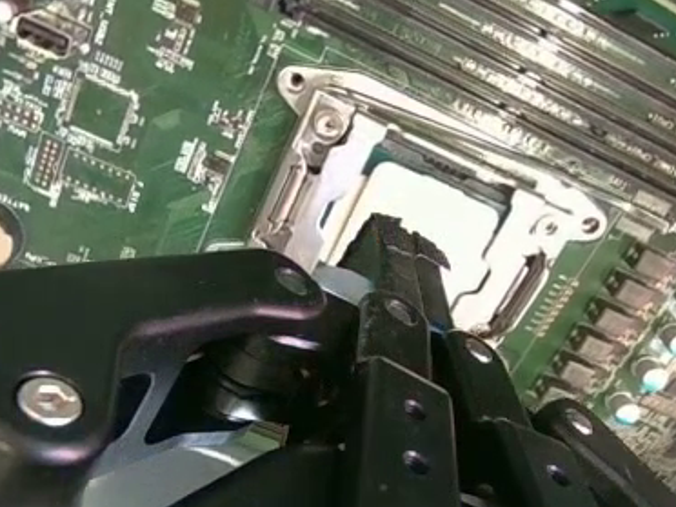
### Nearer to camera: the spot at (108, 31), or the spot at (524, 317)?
spot at (108, 31)

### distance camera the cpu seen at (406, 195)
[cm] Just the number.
20.0

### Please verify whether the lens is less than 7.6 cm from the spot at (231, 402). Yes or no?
No.

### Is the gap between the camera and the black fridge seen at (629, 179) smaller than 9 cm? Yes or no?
Black fridge not found.

